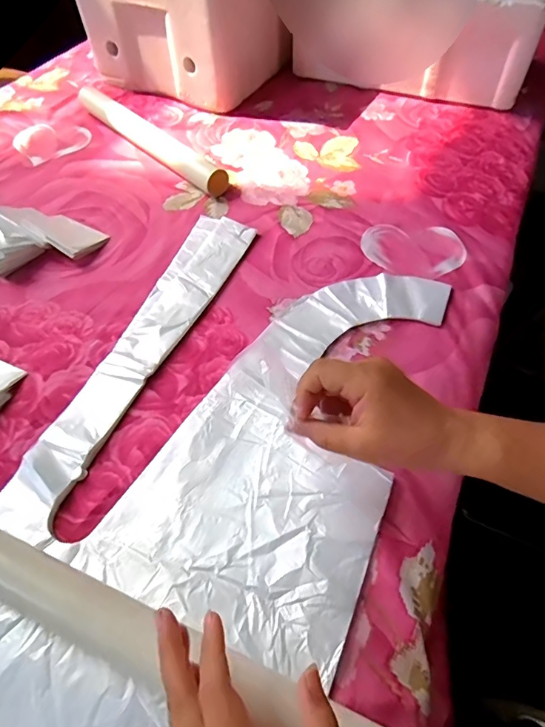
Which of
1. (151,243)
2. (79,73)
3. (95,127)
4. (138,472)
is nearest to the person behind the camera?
(138,472)

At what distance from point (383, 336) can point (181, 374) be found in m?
0.220

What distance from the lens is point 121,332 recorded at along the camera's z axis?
1.645ft

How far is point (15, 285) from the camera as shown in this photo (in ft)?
1.793

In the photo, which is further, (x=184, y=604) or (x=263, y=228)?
(x=263, y=228)

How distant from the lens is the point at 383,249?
1.869ft

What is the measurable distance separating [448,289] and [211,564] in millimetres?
384

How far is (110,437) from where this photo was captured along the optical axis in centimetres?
42.9

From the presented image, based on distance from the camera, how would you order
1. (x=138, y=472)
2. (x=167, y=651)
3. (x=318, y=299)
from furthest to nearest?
(x=318, y=299), (x=138, y=472), (x=167, y=651)

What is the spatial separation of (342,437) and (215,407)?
0.166 meters

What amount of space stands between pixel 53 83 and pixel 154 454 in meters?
0.785

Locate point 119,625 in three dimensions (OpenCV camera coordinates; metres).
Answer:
(-0.102, 0.176, 0.305)

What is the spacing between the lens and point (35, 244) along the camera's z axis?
1.806ft

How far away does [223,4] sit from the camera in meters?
0.641

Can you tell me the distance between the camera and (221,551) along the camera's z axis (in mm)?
361

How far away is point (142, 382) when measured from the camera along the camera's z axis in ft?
1.493

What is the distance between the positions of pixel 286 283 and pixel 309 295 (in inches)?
1.57

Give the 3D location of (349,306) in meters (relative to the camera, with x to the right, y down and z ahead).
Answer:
(0.086, -0.064, 0.510)

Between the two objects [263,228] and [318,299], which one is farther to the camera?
[263,228]

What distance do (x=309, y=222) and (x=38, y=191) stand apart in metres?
0.389

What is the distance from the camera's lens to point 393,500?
15.21 inches

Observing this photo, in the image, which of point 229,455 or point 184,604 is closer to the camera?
point 184,604

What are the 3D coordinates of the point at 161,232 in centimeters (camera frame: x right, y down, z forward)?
(-14.7, -17.3, 59.9)
